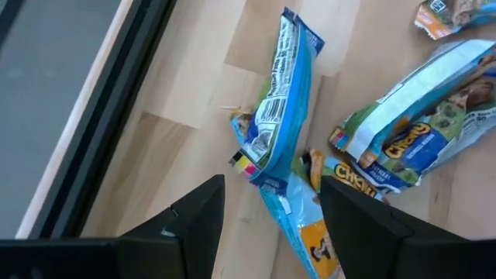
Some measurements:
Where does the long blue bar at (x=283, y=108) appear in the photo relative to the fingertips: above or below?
above
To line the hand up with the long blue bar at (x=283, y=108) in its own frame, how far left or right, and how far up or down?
right: 8 mm; up: 26 mm
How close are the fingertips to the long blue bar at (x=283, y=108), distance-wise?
~46 mm
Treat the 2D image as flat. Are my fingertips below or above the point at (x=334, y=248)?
above
